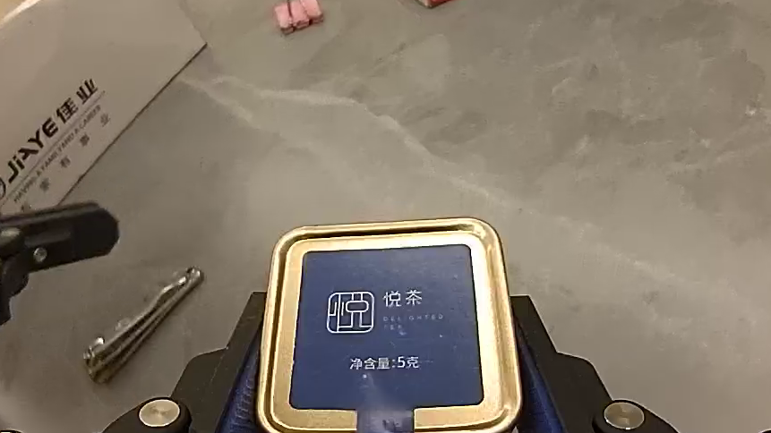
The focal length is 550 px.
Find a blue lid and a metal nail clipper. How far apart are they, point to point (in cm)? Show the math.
Blue lid: at (389, 333), depth ≈ 9.7 cm
Metal nail clipper: at (142, 328), depth ≈ 23.8 cm
Difference across the image ≈ 12.6 cm
Depth difference = 23.8 - 9.7 = 14.1 cm
Total distance = √(difference across the image² + depth difference²) = √(12.6² + 14.1²) = 18.9 cm
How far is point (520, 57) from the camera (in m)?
0.309
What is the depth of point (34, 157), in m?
0.298
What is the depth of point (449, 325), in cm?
9.7
